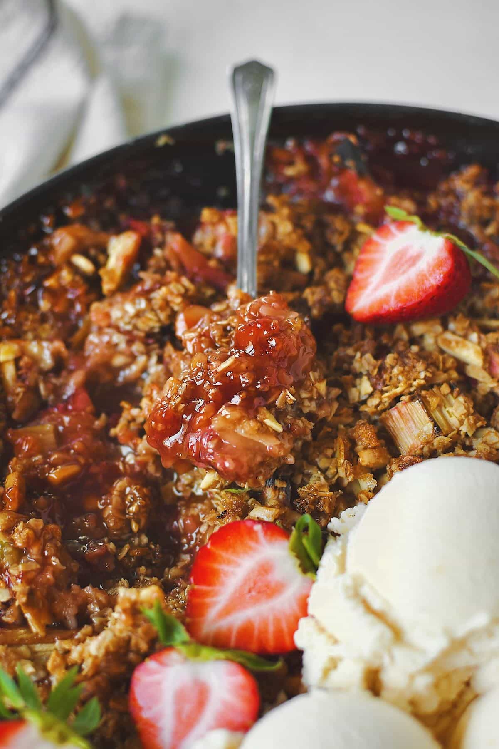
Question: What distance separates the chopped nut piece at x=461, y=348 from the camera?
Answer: 12.9 inches

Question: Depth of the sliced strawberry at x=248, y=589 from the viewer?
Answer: 11.4 inches

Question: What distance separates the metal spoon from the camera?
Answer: 14.1 inches

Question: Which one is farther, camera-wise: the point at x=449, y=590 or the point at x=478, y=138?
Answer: the point at x=478, y=138

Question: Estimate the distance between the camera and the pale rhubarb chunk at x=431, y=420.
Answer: 12.2 inches

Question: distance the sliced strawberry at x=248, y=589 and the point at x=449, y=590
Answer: 2.2 inches

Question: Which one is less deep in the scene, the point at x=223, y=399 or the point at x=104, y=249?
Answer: the point at x=223, y=399

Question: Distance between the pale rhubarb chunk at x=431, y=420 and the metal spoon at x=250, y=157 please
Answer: 4.6 inches

